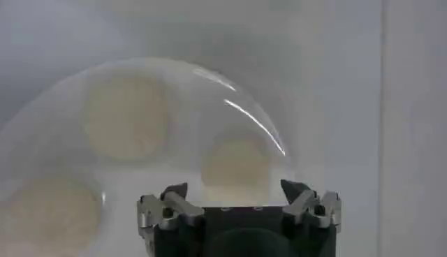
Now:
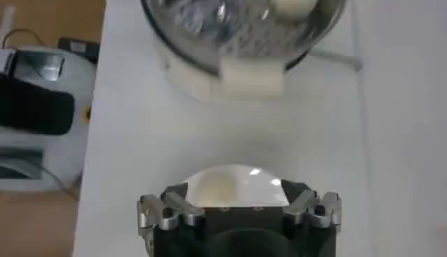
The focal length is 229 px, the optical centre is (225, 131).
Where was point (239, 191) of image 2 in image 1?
[174, 108]
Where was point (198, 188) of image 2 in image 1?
[92, 98]
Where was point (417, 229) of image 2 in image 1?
out of view
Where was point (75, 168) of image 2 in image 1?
out of view
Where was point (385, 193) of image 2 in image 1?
[407, 119]
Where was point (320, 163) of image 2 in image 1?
[315, 72]
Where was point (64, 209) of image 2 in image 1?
out of view
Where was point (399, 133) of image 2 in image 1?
out of view
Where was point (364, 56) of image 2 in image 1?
out of view
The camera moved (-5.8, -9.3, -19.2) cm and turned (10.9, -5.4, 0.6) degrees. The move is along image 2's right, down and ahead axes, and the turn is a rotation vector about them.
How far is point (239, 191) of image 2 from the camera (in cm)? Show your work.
Same point in image 1: (174, 108)
Lens distortion: small
With the camera's turn undone = (174, 108) rotated by (-10.9, 5.4, -0.6) degrees = (196, 152)
Shift in x = 196 - 239 = -43 px
Pixels from centre = 196 - 225 = -29 px
Depth = (focal length × move right - pixels from centre × move ahead) / shift = (229 × (-5.8) - (-29) × (-19.2)) / (-43) = (-1328.2 - 556.8) / (-43) = -1885 / (-43) = 43.8 cm
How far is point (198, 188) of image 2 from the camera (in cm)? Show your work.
Same point in image 1: (92, 98)
Lens distortion: small
With the camera's turn undone = (92, 98) rotated by (-10.9, 5.4, -0.6) degrees = (120, 144)
Shift in x = 120 - 198 = -78 px
Pixels from centre = 120 - 225 = -105 px
Depth = (focal length × move right - pixels from centre × move ahead) / shift = (229 × (-5.8) - (-105) × (-19.2)) / (-78) = (-1328.2 - 2016) / (-78) = -3344.2 / (-78) = 42.9 cm
